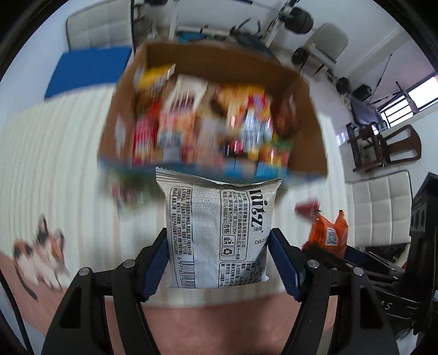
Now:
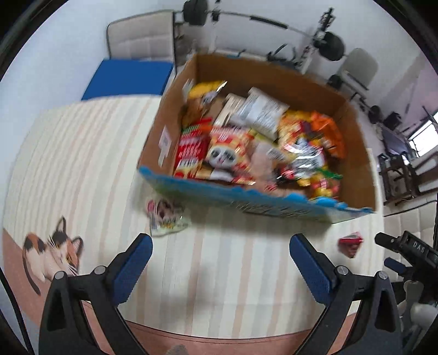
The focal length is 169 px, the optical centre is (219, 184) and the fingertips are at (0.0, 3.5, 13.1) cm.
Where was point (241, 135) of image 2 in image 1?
[187, 117]
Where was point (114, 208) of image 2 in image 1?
[85, 198]
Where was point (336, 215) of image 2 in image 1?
[291, 182]
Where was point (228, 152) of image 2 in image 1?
[175, 135]
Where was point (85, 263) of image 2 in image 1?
[68, 256]
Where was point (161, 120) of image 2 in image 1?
[115, 111]
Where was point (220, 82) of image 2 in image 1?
[169, 68]
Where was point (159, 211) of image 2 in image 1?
[122, 193]
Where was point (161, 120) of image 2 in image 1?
[114, 111]
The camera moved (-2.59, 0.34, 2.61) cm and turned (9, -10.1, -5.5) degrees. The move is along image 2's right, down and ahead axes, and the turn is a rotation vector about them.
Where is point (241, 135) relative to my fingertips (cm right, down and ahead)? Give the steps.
Same point in image 1: (187, 117)
Lens distortion: too large to triangulate
Depth ≈ 22.3 cm
Right of the camera ≈ 2.9 cm
Down from the camera ≈ -6.7 cm
Offset = (right, down, depth) − fingertips = (2.9, -6.7, 22.3) − (0.0, 3.5, 13.1) = (2.9, -10.2, 9.2) cm
If I closed now, would that point be between the fingertips? no
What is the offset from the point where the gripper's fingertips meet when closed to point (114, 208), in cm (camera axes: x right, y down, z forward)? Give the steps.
Same point in image 1: (85, 198)
Lens distortion: too large to triangulate
Depth ≈ 23.7 cm
Right of the camera ≈ -17.3 cm
Down from the camera ≈ 4.0 cm
Offset = (right, down, depth) − fingertips = (-17.3, 4.0, 23.7) − (0.0, 3.5, 13.1) = (-17.3, 0.5, 10.6) cm
If I closed now, would that point be between the fingertips? no
